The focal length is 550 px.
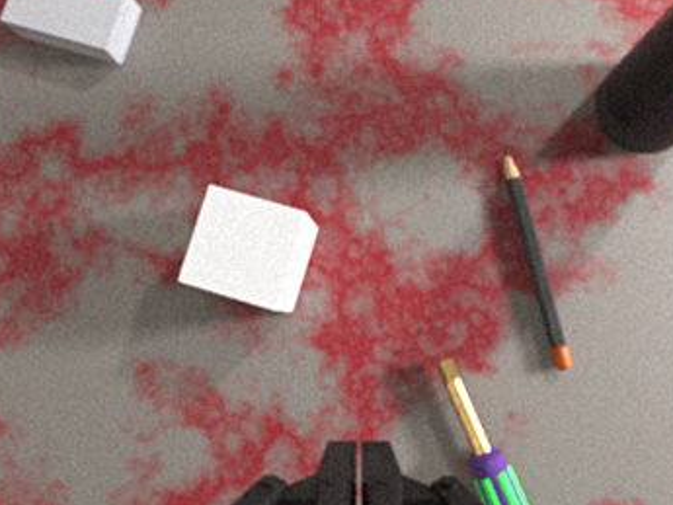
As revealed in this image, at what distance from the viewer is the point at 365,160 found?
0.922 ft

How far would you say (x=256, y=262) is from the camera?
0.235 metres

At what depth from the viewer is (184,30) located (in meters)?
0.298

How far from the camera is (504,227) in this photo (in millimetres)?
271

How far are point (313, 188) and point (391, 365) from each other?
0.098 m

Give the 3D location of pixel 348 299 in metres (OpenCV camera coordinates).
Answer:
(0.006, 0.023, 0.274)

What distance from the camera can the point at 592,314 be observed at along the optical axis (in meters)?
0.262

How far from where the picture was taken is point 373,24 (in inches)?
11.39

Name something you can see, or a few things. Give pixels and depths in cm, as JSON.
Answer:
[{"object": "screwdriver", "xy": [492, 466], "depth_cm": 24.2}, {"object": "block", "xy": [71, 14], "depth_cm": 28.6}, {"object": "cube", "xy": [248, 248], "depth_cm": 23.6}, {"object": "pencil", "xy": [537, 266], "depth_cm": 26.0}]

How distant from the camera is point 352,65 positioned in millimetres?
288

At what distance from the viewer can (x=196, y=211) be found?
0.286 metres

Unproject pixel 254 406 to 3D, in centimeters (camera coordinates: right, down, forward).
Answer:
(-4.0, 7.6, 27.1)
